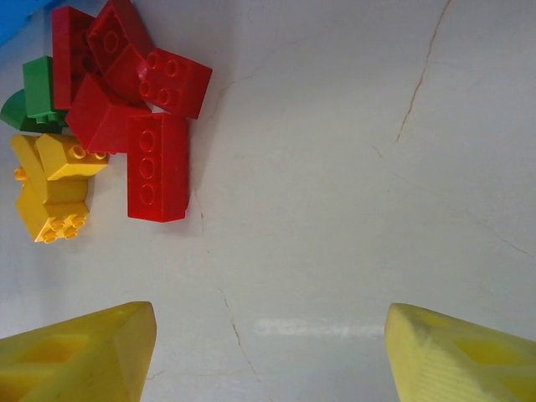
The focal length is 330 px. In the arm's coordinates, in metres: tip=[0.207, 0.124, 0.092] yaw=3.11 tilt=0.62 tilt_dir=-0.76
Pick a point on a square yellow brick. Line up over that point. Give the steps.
Square yellow brick: at (48, 224)
Going straight down, the gripper lands at: (346, 257)
Offset right in the image ≈ -0.212 m
Offset up in the image ≈ 0.006 m
Image right, in the arm's axes = (cos(yaw), sin(yaw)) = (cos(3.11), sin(3.11)) = (-1.000, 0.032)
Image up, in the arm's axes = (-sin(yaw), cos(yaw)) = (-0.032, -1.000)
Move = offset right × image right + offset up × image up = -0.212 × (-1.000, 0.032) + 0.006 × (-0.032, -1.000) = (0.212, -0.013) m
Target = tip + move = (0.207, 0.124) + (0.212, -0.013) = (0.419, 0.111) m
Distance to move = √(0.212² + (-0.013)²) = 0.212 m
Already lined up (within 0.02 m)? 0.212 ≥ 0.02, so no
